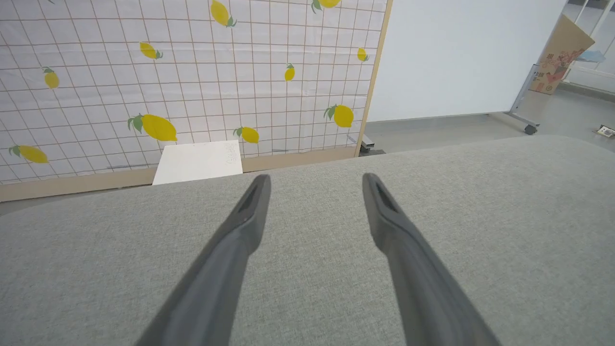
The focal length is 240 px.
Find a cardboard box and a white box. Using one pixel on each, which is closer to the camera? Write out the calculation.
Cardboard box: at (560, 53), depth: about 163.4 cm
White box: at (199, 160), depth: about 62.4 cm
Depths: 62.4 < 163.4
Answer: white box
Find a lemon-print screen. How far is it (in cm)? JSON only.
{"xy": [182, 72], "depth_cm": 57.3}
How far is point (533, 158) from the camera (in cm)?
36.9
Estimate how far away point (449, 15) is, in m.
0.862
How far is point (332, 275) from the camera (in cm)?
17.7
